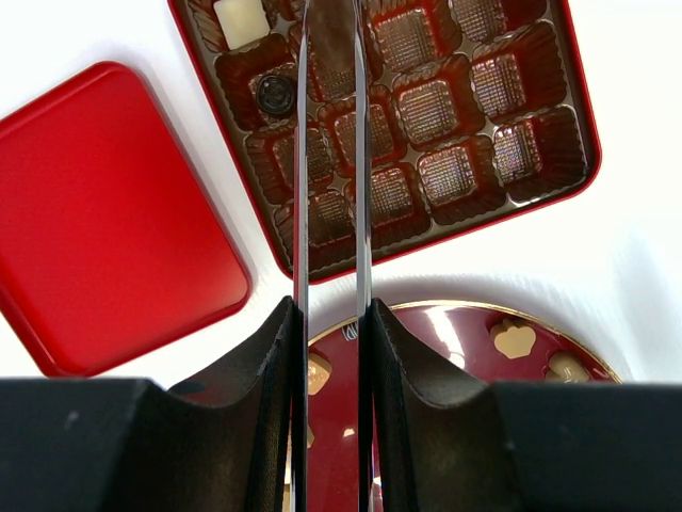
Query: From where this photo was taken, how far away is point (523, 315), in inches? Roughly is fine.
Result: Roughly 11 in.
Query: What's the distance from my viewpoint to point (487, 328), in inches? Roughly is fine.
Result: Roughly 12 in.
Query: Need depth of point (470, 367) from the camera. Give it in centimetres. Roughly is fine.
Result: Roughly 31 cm.
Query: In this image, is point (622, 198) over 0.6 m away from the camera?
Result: No.
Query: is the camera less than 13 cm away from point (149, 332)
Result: No.
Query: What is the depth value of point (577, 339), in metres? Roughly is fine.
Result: Roughly 0.30 m.
